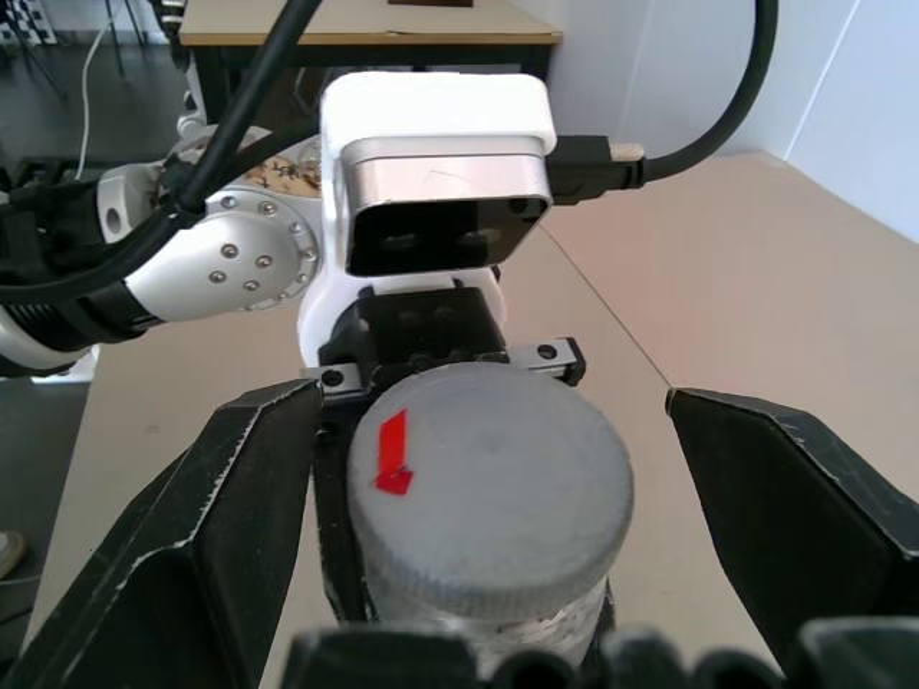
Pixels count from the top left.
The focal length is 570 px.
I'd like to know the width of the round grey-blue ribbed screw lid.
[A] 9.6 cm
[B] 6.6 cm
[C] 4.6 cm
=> [C]
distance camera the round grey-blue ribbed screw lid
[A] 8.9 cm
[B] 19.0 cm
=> [A]
